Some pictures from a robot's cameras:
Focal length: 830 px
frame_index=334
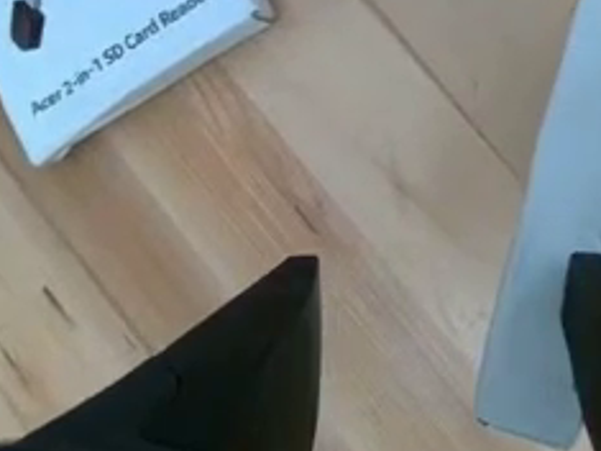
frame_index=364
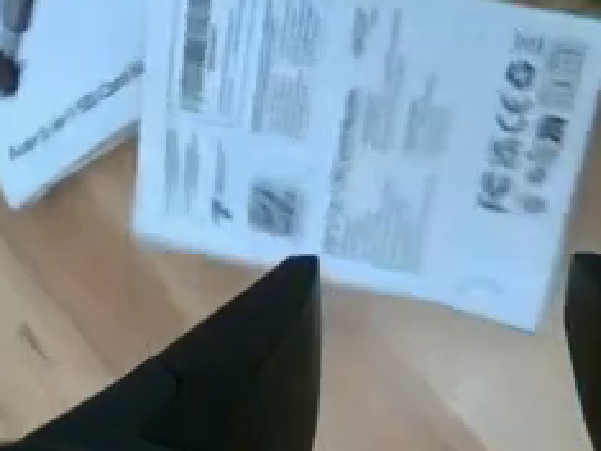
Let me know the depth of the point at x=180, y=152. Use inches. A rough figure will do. Judging by eye, the point at x=180, y=152 is 9 inches from the camera.
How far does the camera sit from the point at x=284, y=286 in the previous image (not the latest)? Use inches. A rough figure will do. From the lens, the point at x=284, y=286 in the previous image (not the latest) is about 4 inches away.
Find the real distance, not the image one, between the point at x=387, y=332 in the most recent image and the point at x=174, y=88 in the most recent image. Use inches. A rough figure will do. The 3D distance between the point at x=387, y=332 in the most recent image and the point at x=174, y=88 in the most recent image comes to 4 inches.
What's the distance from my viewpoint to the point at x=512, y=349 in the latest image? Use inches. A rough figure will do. In camera coordinates, the point at x=512, y=349 in the latest image has a depth of 9 inches.
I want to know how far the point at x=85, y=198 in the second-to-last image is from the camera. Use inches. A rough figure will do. The distance between the lens and the point at x=85, y=198 in the second-to-last image is 11 inches.
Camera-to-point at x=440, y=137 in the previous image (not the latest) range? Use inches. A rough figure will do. The point at x=440, y=137 in the previous image (not the latest) sits 9 inches from the camera.
